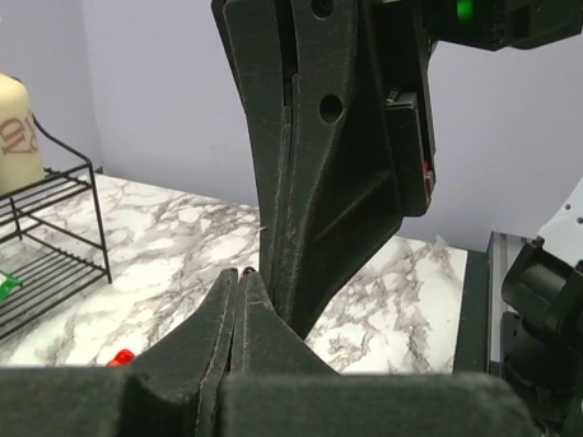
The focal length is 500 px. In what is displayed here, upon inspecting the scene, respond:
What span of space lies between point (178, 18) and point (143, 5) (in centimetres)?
7.0

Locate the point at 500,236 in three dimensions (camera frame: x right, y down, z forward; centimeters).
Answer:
(32.3, 2.8, 78.8)

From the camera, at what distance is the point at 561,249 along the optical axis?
17.71 inches

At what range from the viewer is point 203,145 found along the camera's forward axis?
35.39 inches

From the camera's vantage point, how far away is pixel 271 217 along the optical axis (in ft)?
0.56

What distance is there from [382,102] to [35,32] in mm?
790

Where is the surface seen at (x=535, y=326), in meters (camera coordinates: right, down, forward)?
(0.227, 0.101, 0.475)

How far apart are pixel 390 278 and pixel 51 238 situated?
497mm

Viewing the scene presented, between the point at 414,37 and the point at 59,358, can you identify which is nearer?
the point at 414,37

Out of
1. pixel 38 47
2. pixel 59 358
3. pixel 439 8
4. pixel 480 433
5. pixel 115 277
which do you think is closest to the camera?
pixel 480 433

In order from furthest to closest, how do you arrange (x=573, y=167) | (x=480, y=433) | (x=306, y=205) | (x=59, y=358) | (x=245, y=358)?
(x=573, y=167) > (x=59, y=358) > (x=306, y=205) > (x=245, y=358) > (x=480, y=433)

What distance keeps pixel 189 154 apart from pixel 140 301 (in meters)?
0.38

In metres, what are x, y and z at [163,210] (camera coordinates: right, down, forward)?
(-0.216, -0.013, 0.828)

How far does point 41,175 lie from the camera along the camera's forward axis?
1.799ft

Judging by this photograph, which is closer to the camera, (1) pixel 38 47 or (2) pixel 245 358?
(2) pixel 245 358

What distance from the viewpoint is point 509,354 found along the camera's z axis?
1.729 feet

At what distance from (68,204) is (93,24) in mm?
326

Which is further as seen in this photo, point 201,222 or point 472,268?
point 201,222

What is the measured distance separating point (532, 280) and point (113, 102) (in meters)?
0.78

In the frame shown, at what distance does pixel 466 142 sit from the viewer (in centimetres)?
74.3

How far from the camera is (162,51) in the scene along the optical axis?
2.786 feet

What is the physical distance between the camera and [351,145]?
0.18 metres

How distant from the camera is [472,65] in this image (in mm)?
695
